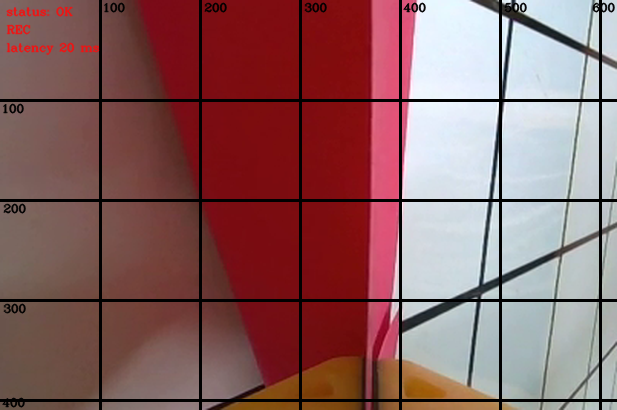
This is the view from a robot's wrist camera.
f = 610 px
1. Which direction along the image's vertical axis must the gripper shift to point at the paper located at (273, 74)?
Up
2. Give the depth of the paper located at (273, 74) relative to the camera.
0.100 m
